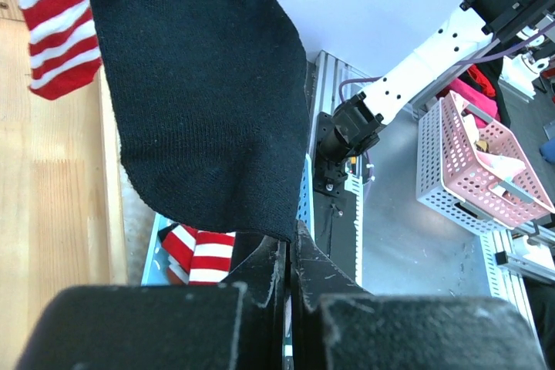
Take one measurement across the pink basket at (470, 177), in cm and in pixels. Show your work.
Real size ~ 32.6 cm
Opposite edges: (444, 98), (515, 226)
Size in pixels = sqrt((515 - 444)**2 + (226 - 98)**2) = 146 px
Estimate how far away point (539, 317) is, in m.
0.767
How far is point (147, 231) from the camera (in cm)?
45.1
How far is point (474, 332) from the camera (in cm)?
3.1
